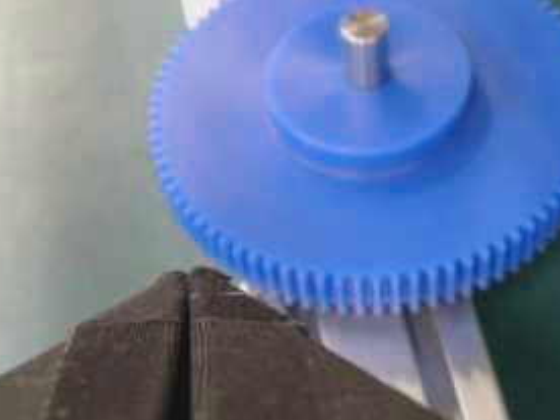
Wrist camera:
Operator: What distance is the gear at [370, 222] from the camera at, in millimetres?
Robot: Close to 321mm.
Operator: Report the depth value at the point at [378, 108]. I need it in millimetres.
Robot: Maybe 328mm.
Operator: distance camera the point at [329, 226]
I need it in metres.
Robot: The camera is 0.321m from the point at [329, 226].
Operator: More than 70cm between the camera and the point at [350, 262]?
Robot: No.
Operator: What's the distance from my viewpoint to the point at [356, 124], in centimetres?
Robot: The depth is 32.5cm.
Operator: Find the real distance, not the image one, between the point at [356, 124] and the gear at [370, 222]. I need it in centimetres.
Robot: Approximately 2.4cm.
